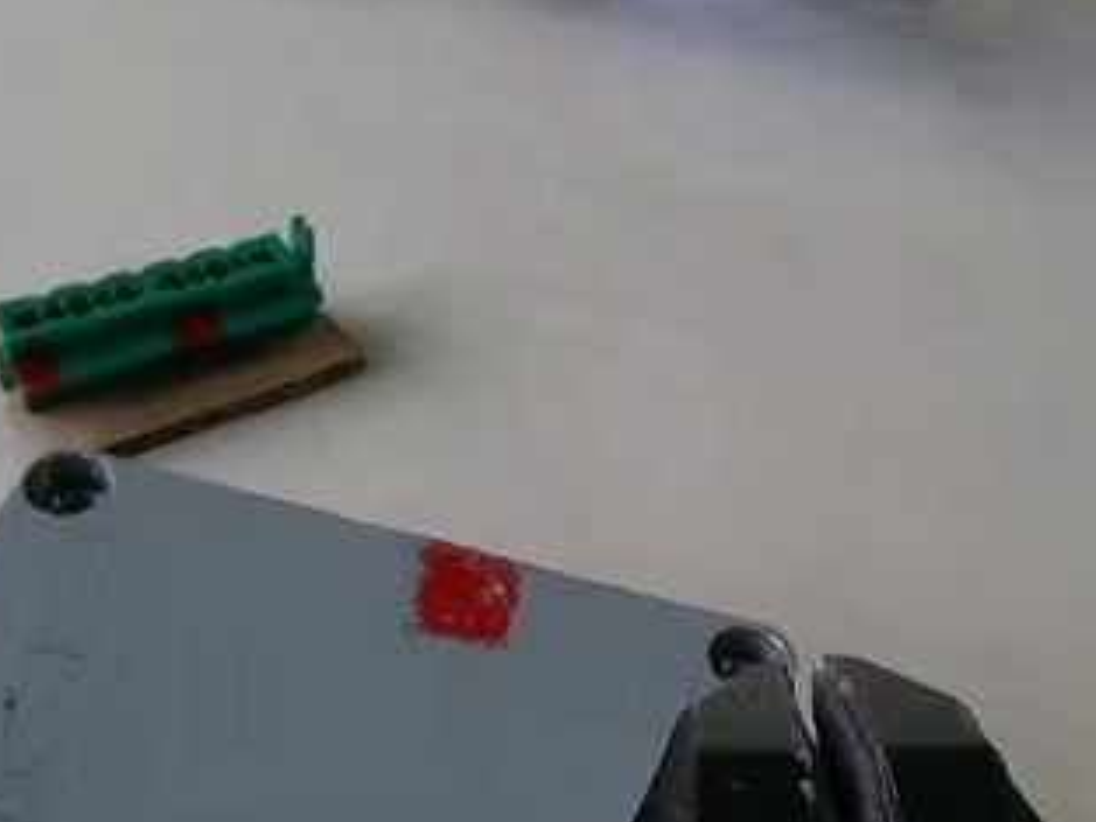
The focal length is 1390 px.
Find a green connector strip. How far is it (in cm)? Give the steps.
Pixel: (71, 337)
Edge pixels: (144, 268), (170, 363)
Apparent size = sqrt((170 - 144)^2 + (363 - 268)^2) = 98 px
Actual size: about 1.4 cm
Depth = focal length * actual size / apparent size = 1390 * 1.4 / 98 = 19.9 cm
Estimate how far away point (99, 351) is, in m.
0.197
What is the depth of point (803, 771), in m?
0.077
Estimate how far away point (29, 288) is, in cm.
21.6
